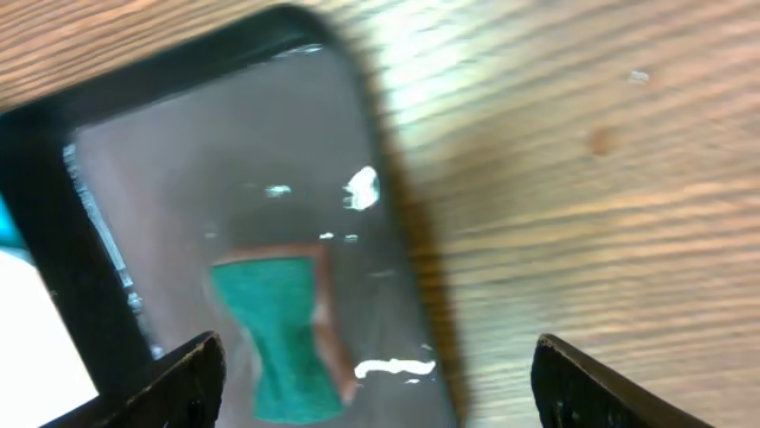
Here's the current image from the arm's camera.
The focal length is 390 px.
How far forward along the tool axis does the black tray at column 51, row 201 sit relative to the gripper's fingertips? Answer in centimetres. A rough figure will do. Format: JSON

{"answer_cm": 12}

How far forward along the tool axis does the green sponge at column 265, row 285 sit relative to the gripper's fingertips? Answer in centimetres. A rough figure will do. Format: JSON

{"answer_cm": 8}

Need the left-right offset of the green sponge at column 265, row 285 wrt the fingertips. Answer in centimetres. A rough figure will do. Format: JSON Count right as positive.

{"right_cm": -6}

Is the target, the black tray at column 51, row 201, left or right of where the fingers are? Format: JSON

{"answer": "left"}

